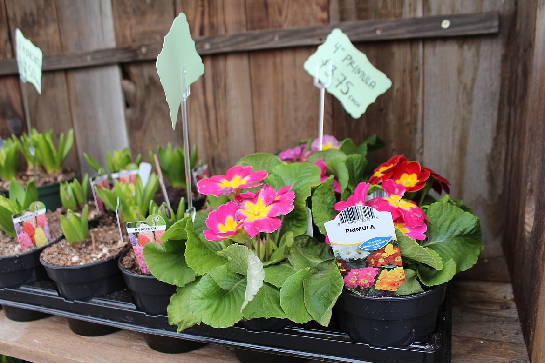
- Would the green leaf at 454,234 make it through a 1.3 inches-wide passage? (yes/no)
- No
- I'm about to grab the green sprout at 131,198. How wide is it? Answer in inches.
- I'd say 2.6 inches.
- What's your best estimate of how long the plant tag at 178,63 is? Answer in inches.
- That's around 4.6 inches.
